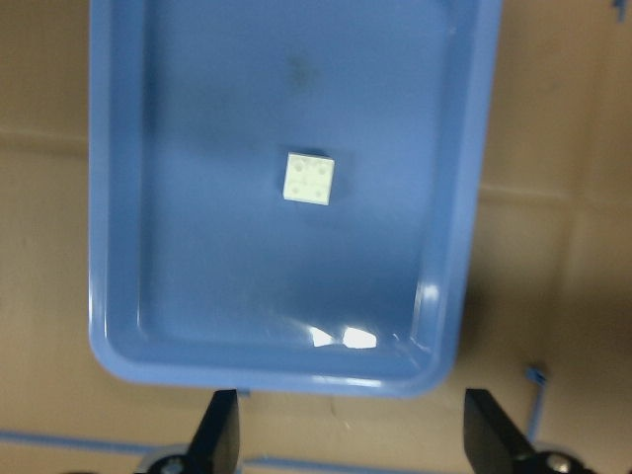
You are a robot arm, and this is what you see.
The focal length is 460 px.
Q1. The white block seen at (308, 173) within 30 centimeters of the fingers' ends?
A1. yes

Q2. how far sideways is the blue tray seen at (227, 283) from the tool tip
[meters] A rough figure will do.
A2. left: 0.09 meters

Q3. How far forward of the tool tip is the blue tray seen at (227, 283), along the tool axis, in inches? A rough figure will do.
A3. about 8 inches

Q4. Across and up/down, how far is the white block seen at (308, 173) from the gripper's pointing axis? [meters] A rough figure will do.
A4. left: 0.02 meters / up: 0.09 meters

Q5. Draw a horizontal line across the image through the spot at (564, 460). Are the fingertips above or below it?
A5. above

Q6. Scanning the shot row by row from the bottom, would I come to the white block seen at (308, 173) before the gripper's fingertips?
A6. no

